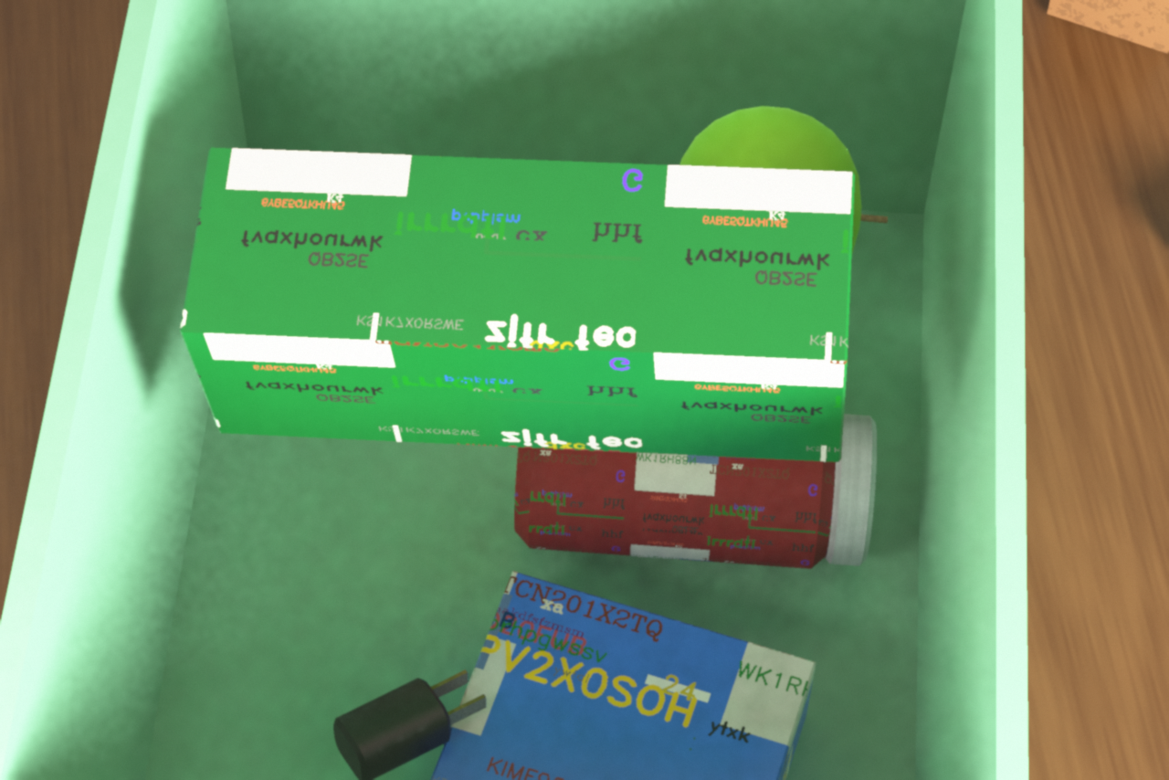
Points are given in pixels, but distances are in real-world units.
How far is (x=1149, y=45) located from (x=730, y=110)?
21.5cm

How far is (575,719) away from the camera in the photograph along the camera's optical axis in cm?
100.3

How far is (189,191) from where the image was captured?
1043 millimetres

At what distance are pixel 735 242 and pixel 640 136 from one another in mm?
253

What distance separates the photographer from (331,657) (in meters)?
1.06

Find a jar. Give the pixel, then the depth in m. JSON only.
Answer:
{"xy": [701, 504], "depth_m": 1.043}

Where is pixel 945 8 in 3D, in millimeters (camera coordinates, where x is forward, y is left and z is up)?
(1066, -136, 144)

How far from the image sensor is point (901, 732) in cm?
105.2

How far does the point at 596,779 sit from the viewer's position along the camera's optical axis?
3.250ft

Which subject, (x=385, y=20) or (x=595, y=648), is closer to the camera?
(x=595, y=648)

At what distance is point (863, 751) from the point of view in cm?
104.8

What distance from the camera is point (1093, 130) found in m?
1.21

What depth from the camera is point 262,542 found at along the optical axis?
1.09 m

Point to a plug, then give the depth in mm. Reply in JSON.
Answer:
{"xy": [400, 725], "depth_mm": 980}

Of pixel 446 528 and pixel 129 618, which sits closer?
pixel 129 618

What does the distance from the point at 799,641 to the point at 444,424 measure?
7.85 inches

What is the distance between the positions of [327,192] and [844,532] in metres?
0.25

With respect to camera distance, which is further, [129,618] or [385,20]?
[385,20]

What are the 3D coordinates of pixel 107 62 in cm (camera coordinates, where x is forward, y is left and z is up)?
(121.8, 20.5, 14.1)
